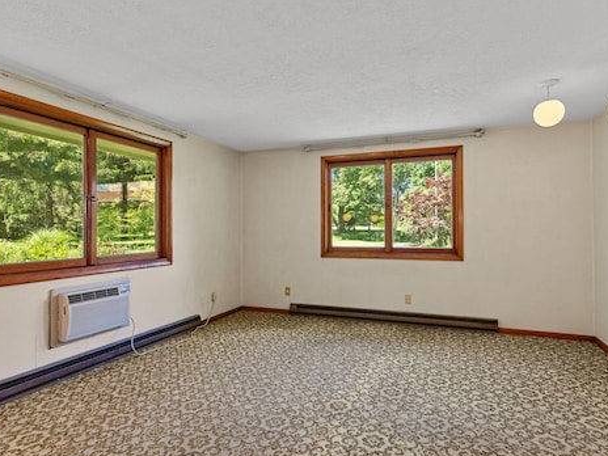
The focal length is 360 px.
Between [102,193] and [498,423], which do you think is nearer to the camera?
[498,423]

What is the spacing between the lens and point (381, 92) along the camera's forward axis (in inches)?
118

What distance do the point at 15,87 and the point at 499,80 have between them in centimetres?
369

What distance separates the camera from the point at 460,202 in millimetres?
4265

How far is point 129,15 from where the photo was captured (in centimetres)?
196

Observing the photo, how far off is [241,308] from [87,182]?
9.19 feet

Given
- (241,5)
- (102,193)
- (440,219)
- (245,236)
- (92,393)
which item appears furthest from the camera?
(245,236)

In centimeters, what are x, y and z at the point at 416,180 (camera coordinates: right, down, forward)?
(148, -63, 458)

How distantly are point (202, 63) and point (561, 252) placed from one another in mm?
4052

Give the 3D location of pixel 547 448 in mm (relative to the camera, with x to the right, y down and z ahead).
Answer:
(1355, 1225, 1921)

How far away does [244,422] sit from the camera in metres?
2.30

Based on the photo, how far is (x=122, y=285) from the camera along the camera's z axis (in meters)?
3.51

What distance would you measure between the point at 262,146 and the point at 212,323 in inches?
97.6

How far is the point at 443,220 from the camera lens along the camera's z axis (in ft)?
14.6

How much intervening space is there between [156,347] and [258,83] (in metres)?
2.81

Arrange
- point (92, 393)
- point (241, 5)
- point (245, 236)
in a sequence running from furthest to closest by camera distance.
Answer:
1. point (245, 236)
2. point (92, 393)
3. point (241, 5)

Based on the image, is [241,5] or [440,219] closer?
[241,5]

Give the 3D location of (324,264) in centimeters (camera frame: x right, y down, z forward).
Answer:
(30, 50, 495)

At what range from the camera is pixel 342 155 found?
4844 mm

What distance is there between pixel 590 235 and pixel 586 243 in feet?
0.31

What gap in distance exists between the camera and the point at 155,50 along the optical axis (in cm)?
235

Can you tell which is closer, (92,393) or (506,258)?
(92,393)

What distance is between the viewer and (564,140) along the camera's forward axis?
3.80 metres
